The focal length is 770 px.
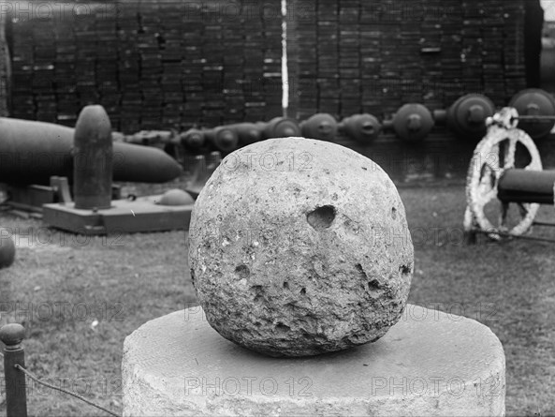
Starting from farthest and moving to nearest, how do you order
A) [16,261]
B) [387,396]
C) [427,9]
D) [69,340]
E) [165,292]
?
1. [427,9]
2. [16,261]
3. [165,292]
4. [69,340]
5. [387,396]

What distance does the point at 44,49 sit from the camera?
41.8 ft

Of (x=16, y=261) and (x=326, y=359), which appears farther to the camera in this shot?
(x=16, y=261)

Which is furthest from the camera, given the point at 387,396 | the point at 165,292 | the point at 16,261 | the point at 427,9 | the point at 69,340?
the point at 427,9

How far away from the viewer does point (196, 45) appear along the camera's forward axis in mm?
12998

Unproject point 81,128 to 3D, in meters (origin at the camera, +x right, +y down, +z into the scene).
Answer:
(-2.19, -0.89, 8.62)

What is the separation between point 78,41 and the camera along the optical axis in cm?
1283

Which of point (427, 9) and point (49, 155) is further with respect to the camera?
point (427, 9)

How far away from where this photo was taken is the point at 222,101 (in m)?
13.2

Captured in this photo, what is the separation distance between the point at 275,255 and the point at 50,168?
772cm

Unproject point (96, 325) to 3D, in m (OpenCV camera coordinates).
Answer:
(-1.25, 0.81, 5.31)

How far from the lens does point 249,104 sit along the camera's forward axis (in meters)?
13.3

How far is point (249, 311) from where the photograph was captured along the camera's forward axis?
276 centimetres

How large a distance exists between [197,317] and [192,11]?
10.1 m

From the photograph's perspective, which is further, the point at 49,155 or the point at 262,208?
the point at 49,155

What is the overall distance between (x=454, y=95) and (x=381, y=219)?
11.0 meters

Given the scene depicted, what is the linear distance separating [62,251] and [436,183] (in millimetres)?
7130

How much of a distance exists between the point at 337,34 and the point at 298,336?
1063 cm

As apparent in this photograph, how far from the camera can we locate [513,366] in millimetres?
4631

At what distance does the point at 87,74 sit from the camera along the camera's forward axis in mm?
12830

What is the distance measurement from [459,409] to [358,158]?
3.17 feet

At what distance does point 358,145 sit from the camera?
12.5 metres

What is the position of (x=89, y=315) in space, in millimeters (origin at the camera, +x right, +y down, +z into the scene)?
(-1347, 764, 5513)
